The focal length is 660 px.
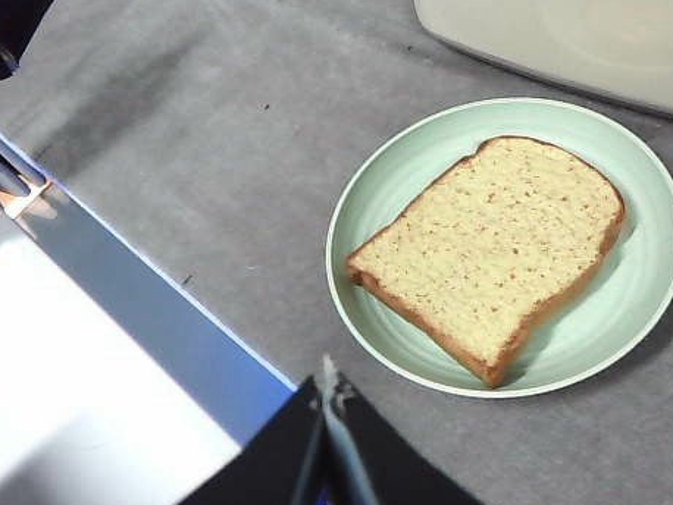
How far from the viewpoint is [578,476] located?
1.065 ft

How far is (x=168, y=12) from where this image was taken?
620 millimetres

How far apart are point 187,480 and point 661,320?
0.276 meters

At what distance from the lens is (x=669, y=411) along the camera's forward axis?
0.327 m

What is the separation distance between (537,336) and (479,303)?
0.039 metres

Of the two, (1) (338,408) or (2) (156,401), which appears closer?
(1) (338,408)

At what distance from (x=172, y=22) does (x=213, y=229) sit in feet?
0.814

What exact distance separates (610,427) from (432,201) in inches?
6.26

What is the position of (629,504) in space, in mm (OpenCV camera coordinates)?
(137, 118, 311)

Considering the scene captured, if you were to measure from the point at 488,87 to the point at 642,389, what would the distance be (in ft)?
0.748

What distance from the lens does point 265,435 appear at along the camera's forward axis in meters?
0.101

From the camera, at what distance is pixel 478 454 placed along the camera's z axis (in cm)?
34.4

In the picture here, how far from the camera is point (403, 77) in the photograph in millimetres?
490

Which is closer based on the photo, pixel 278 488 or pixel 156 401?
pixel 278 488

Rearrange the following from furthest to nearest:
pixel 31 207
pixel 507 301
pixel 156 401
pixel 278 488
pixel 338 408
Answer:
pixel 31 207
pixel 156 401
pixel 507 301
pixel 338 408
pixel 278 488

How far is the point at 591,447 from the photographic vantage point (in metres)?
0.329

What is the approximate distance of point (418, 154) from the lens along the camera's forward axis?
1.445 ft

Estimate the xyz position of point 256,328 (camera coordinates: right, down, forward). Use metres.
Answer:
(-0.051, 0.048, 0.420)

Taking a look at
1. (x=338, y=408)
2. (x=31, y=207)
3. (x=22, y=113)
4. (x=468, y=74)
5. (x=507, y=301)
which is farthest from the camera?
(x=22, y=113)

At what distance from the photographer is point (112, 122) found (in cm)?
56.4

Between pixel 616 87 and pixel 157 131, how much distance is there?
13.48 inches

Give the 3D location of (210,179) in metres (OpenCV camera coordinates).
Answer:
(-0.094, -0.055, 0.495)

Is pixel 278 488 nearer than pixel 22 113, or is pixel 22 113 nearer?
pixel 278 488
